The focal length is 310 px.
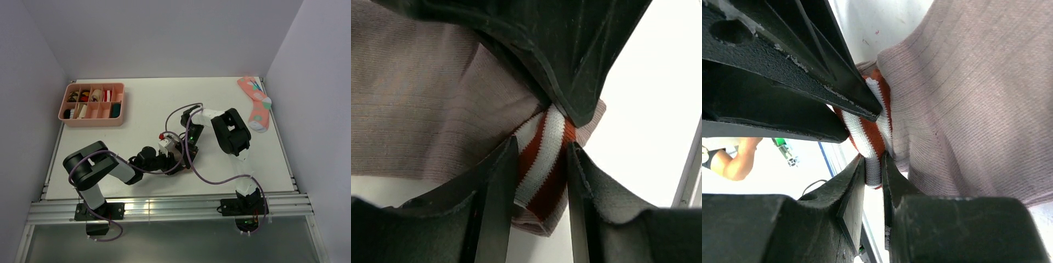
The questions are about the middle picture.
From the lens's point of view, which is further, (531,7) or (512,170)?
(512,170)

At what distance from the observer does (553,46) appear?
107 mm

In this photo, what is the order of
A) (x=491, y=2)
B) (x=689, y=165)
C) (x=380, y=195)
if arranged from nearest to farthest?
1. (x=491, y=2)
2. (x=380, y=195)
3. (x=689, y=165)

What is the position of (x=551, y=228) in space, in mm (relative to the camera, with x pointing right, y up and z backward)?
(12, -44, -145)

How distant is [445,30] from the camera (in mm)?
163

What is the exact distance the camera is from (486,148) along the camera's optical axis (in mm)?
161

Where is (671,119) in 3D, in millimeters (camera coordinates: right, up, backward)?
(117, 10, -244)

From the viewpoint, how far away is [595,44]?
12.4cm

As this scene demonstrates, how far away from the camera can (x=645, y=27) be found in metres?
0.25

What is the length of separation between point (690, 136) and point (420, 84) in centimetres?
21.5

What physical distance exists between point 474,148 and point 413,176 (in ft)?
0.10

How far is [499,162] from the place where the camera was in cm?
11.3

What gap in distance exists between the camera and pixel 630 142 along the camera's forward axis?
21.6 cm

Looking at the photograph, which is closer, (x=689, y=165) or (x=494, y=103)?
(x=494, y=103)

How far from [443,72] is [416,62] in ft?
0.04

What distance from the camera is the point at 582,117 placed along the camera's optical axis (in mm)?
150

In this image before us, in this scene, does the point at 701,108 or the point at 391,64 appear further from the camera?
the point at 701,108

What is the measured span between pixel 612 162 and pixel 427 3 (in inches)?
6.60

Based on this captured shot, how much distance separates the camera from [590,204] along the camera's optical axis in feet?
0.25

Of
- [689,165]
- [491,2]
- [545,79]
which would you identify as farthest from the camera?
[689,165]

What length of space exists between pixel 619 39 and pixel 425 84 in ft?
0.31

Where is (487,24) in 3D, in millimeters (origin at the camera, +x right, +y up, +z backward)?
(-9, 26, -76)

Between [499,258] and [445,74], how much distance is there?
0.10 m
